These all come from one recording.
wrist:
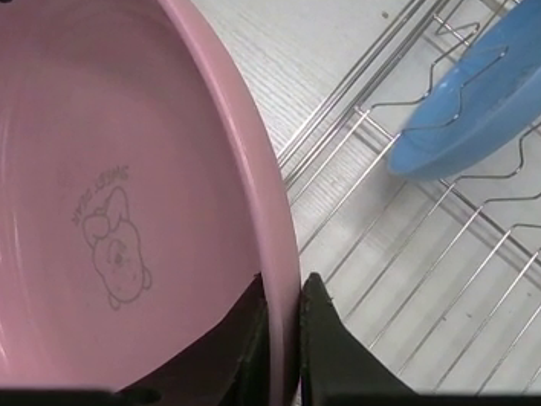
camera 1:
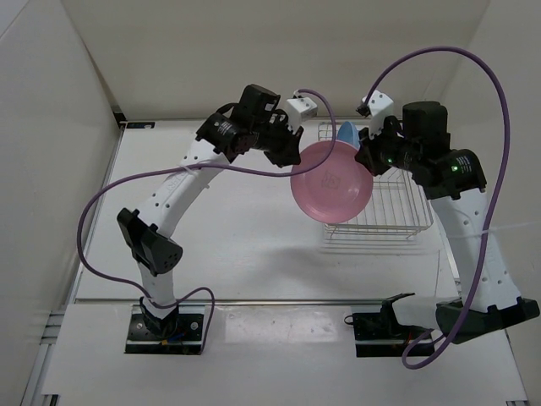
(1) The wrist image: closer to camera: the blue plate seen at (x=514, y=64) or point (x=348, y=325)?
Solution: blue plate seen at (x=514, y=64)
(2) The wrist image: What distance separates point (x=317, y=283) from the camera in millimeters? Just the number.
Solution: 135
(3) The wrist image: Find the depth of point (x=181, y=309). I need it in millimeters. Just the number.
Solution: 191
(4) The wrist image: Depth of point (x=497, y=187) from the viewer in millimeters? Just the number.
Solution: 501
